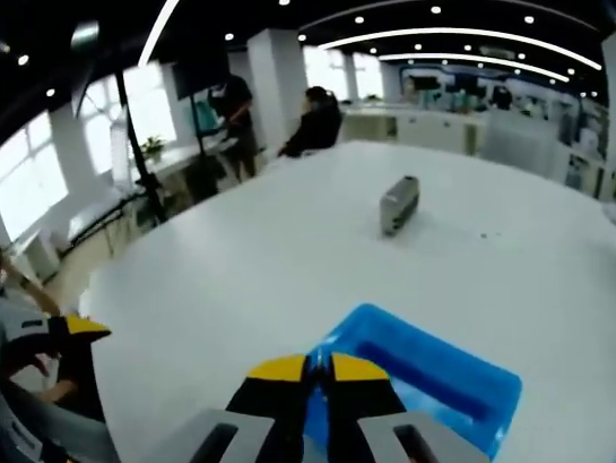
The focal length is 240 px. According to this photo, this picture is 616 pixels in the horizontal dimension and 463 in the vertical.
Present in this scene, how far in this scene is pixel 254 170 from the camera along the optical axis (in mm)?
2337

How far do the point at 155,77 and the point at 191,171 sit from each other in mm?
2133

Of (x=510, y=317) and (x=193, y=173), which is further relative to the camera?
(x=193, y=173)

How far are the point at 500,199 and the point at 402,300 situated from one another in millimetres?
413

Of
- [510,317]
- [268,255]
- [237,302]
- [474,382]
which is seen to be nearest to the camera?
[474,382]

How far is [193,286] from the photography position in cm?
34.5

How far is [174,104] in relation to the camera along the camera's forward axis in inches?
114.27

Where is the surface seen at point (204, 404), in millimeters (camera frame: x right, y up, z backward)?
(-109, -176, -182)

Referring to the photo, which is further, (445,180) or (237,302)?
(445,180)

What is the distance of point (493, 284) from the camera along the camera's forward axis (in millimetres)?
250

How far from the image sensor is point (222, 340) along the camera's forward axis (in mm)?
256

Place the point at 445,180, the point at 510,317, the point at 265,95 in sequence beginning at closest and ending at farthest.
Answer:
1. the point at 510,317
2. the point at 445,180
3. the point at 265,95

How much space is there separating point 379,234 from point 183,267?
351 mm

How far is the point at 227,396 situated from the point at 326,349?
11.8cm

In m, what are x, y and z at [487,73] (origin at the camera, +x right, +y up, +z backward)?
(2.908, 2.633, -2.445)

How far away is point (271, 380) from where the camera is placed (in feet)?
0.240

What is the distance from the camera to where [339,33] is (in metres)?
3.121

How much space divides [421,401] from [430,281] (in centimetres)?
16.4

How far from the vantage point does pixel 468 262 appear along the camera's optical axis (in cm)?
29.7

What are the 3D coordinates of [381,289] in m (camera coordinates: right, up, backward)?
(0.093, -0.074, -0.291)

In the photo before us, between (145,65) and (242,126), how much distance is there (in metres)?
2.433

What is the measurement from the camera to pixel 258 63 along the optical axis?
2781mm

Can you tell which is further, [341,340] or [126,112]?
[126,112]
